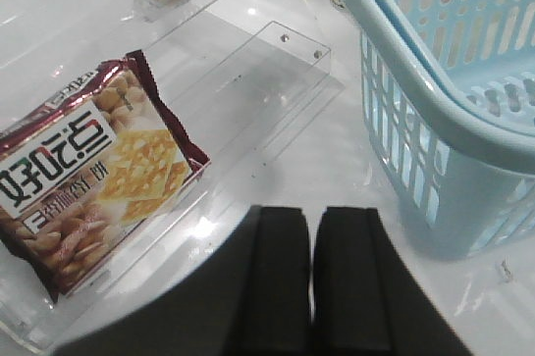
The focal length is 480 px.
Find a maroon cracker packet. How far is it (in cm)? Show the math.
Location: (96, 158)
Opposite edges: (41, 104), (132, 229)
Size in pixels = sqrt((132 - 41)^2 + (229 - 104)^2) = 155 px
Actual size ≈ 11.1 cm
Depth = focal length * actual size / size in pixels = 480 * 11.1 / 155 = 34.4 cm
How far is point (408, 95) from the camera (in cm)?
25.0
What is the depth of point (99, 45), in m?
0.540
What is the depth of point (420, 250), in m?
0.381
